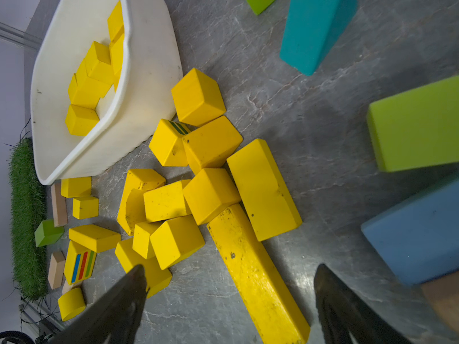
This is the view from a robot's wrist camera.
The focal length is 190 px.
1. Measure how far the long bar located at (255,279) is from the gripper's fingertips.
About 1.9 inches.
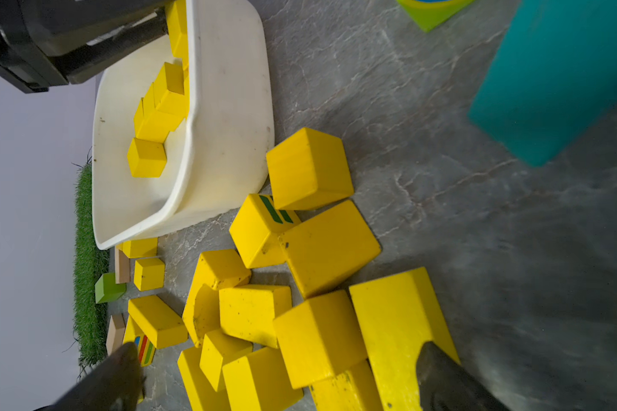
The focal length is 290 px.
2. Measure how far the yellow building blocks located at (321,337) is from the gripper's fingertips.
About 1.3 inches.
